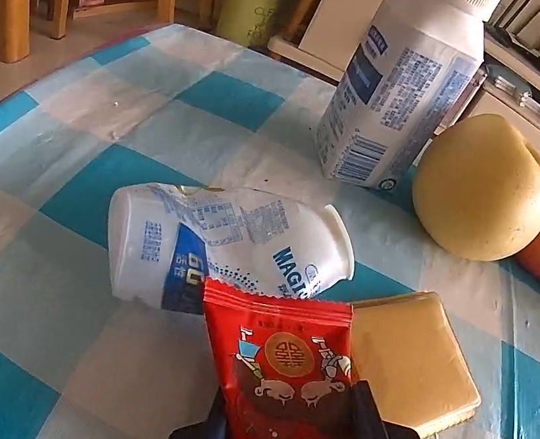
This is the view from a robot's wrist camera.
how far is it the point at [314, 74] to the point at [83, 422]
In centimeters, please. Answer in a sentence.
Between the point at [314, 74] and the point at [83, 422], the distance is 138 cm.
does the yellow pear exceed 40 cm in distance from the camera
Write 1 for yes and 0 for no.
0
At which pixel can you see a red snack wrapper, and how far away, in centimeters?
[291, 403], 10 cm
How far is the point at [348, 335] from me, looking through this camera? In centimeters, please. Answer in a sentence.
From where the picture was taken, the point at [348, 335] is about 11 cm away.
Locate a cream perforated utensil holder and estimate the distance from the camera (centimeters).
I don't see any cream perforated utensil holder in this image.
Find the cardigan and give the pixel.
No cardigan in view, so I can't say.
What's the distance from my viewpoint to the tan biscuit square? In centimeters, please. Answer in a sentence.
From where the picture was taken, the tan biscuit square is about 14 cm away.
